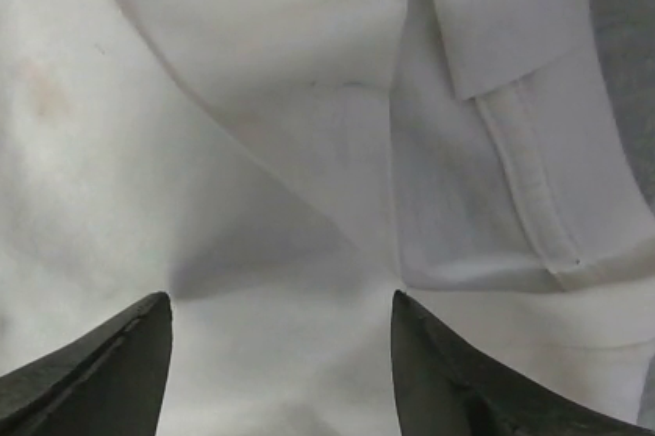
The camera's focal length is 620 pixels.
Operator: Is the cloth @ [88, 88] to the gripper's left or to its right?
Robot: Left.
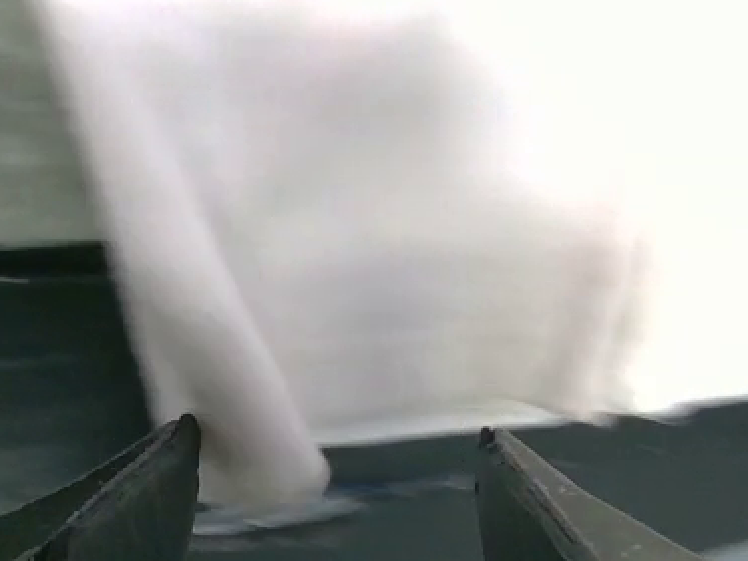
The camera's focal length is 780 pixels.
Operator: Is the cloth @ [456, 150] to the gripper's left or to its right?
Robot: Right.
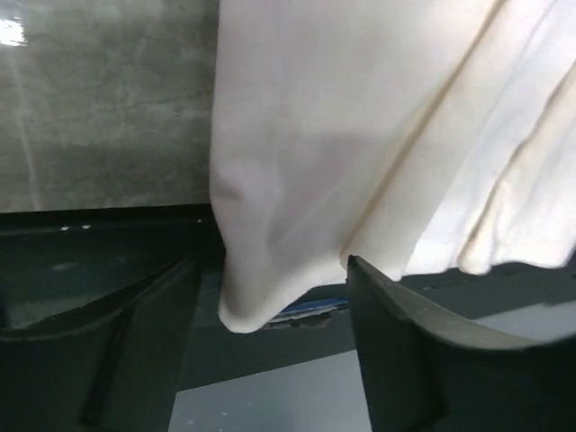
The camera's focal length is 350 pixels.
Operator: Is the cloth @ [397, 134] to the gripper's left or to its right?
Robot: Right.
